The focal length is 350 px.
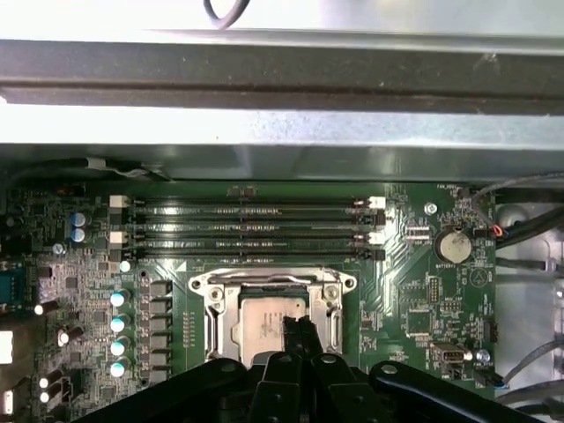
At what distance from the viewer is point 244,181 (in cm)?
20.9

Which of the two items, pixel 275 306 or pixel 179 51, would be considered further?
pixel 275 306

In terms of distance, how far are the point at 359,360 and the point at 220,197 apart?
13.5 cm

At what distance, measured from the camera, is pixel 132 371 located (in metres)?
0.21

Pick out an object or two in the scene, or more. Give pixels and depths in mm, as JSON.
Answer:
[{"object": "coin battery", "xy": [455, 245], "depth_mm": 218}, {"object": "green motherboard", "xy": [413, 307], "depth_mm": 223}, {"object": "cpu", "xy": [263, 319], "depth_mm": 210}, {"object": "metal-framed socket", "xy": [220, 304], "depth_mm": 213}]

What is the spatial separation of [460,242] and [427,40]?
0.15 metres

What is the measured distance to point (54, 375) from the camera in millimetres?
205

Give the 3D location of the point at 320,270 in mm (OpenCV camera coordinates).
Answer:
(25, 32, 218)

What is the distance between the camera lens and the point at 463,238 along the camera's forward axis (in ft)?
0.72

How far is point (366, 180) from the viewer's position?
0.691ft

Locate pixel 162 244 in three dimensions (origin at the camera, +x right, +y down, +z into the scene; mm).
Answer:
(-72, 16, 214)

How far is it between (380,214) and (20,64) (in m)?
0.18

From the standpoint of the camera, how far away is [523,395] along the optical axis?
191mm

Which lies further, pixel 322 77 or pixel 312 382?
pixel 312 382

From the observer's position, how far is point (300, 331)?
5.71 inches

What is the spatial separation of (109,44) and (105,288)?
18.4 centimetres

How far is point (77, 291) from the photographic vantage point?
0.697 ft

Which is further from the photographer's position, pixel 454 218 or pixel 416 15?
pixel 416 15
